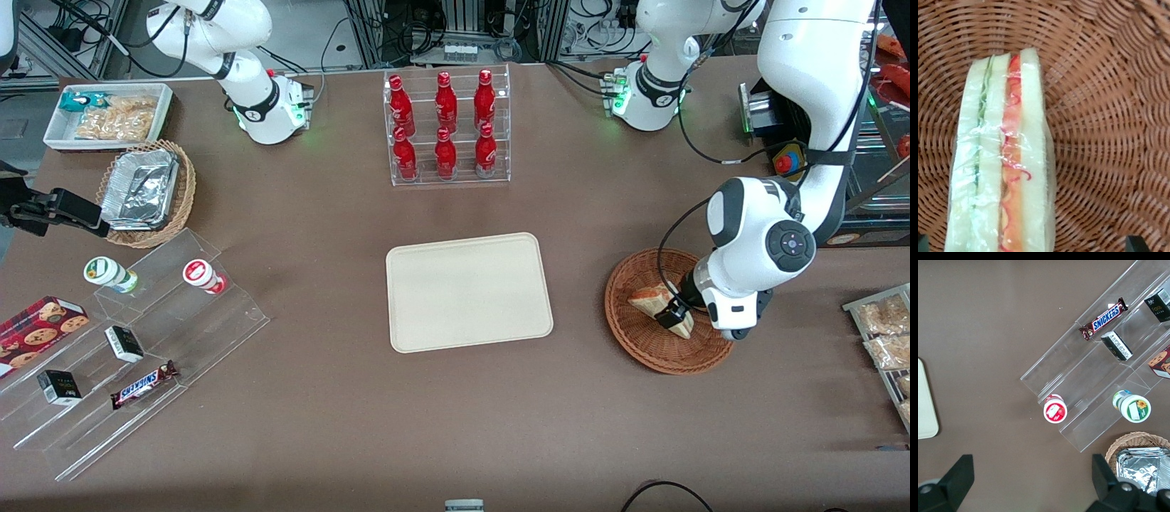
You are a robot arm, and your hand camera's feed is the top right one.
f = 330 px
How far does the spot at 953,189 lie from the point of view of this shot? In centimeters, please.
About 17.4 centimeters
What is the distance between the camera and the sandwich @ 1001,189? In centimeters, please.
About 17.1 centimeters
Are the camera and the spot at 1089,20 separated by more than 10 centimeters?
Yes
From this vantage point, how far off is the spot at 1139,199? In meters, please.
About 0.256 meters
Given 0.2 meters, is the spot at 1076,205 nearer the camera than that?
No
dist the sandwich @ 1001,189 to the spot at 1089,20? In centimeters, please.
About 13.7 centimeters
